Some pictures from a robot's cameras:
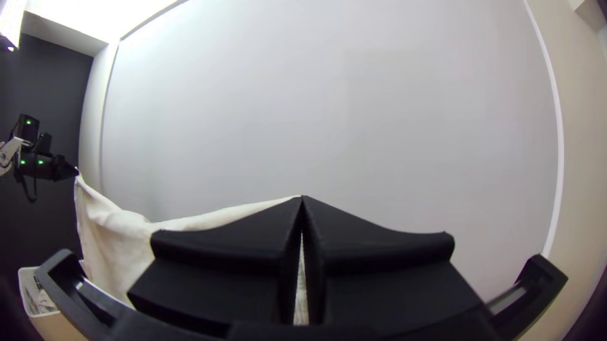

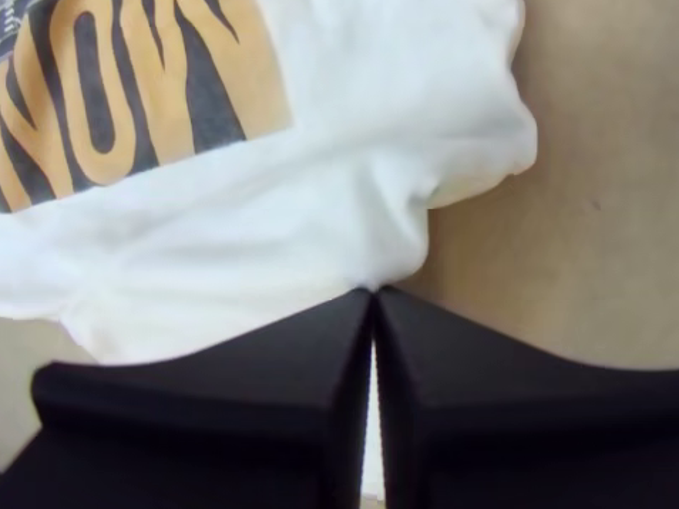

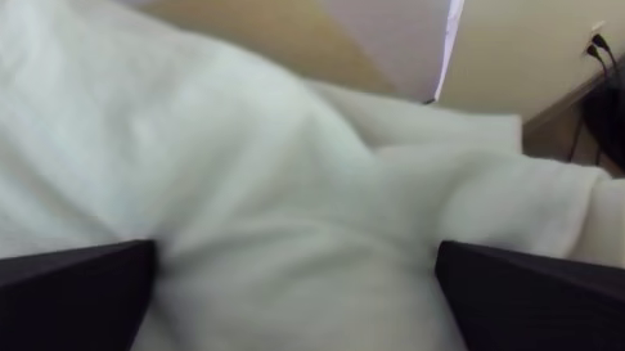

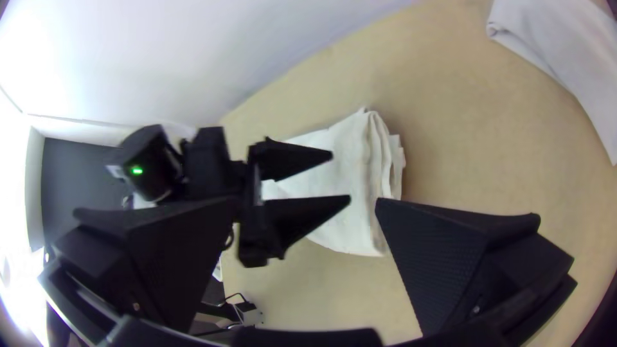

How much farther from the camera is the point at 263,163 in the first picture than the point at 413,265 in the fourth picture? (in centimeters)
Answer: 45.6
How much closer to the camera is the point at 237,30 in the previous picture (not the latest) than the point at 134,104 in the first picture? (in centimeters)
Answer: 48.1
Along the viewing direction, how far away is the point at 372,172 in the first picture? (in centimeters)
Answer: 45.7
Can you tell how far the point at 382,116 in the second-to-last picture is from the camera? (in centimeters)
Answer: 12.1
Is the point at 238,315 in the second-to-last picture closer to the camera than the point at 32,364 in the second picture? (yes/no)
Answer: Yes
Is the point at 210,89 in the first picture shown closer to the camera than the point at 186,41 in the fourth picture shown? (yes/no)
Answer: No
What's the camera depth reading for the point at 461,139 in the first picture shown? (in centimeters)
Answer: 40.1
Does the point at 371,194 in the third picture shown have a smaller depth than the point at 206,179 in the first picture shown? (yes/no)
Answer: Yes
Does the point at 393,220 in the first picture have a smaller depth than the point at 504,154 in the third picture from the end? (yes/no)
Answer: No
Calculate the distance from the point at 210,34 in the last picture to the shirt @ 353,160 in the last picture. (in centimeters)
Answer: 45.2
